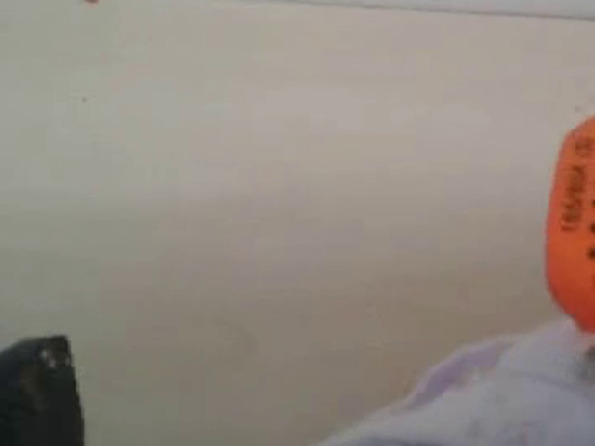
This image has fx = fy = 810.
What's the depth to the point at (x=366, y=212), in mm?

Depth: 311 millimetres.

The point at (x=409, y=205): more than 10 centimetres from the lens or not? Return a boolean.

true

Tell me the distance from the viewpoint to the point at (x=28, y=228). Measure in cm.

I'd estimate 30.2 centimetres.

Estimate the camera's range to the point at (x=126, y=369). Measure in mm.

Maybe 284 millimetres.

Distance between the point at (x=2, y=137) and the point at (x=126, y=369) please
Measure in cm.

I get 10.1 centimetres.

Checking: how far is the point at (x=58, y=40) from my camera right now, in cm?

It's roughly 33.4 centimetres from the lens.

